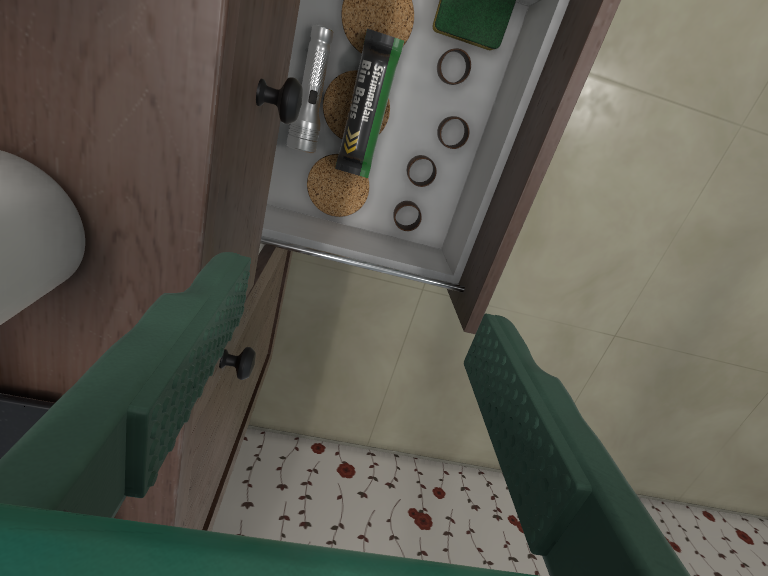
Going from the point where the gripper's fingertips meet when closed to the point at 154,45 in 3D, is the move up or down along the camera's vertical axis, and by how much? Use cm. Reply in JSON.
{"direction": "up", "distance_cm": 11.6}

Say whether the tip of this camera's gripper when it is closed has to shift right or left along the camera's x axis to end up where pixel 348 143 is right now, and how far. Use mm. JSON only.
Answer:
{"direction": "left", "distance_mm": 44}

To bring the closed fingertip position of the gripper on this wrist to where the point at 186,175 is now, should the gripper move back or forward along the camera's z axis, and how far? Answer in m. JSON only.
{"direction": "forward", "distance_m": 0.067}

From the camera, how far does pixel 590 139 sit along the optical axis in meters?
0.986

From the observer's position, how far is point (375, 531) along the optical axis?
1133 mm

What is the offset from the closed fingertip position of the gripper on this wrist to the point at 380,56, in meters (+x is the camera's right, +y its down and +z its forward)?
(0.002, -0.313, 0.405)

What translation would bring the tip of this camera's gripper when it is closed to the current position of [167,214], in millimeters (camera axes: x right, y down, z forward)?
(-108, -46, 76)

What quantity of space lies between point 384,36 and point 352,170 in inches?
7.19

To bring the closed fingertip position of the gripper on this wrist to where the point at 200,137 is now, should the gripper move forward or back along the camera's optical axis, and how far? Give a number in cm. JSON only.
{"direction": "forward", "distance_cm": 6.0}

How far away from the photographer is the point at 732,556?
4.619ft

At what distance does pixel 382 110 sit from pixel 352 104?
0.139 feet

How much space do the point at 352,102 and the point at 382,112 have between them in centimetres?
4.4

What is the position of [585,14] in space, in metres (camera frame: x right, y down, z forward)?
(0.211, -0.286, 0.436)

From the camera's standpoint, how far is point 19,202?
0.184m

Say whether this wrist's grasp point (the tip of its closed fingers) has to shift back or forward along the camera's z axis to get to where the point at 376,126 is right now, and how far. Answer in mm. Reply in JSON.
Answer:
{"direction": "forward", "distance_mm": 444}

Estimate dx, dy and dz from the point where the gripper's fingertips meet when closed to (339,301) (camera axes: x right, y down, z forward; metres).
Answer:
(-0.116, 0.030, 1.000)

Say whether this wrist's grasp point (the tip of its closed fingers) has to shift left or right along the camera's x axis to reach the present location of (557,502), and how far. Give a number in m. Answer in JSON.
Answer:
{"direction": "right", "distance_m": 0.042}

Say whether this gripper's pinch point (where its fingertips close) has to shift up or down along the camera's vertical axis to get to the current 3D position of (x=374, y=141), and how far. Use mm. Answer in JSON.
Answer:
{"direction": "up", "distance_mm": 218}

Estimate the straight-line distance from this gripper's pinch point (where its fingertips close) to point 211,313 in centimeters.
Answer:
5.9

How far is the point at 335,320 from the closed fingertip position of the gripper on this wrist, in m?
1.037
